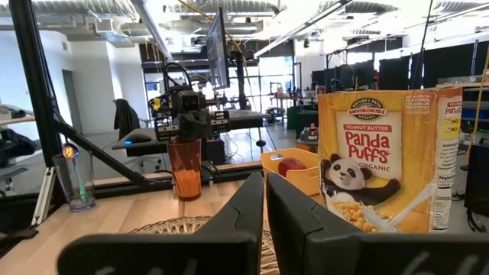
Relative to my fingertips, how far to the side is the cereal box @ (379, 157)?
Answer:
Right: 7.2 inches
Along the tool's pointing axis, how far past the tip is the cereal box?
Answer:
Roughly 8.8 inches
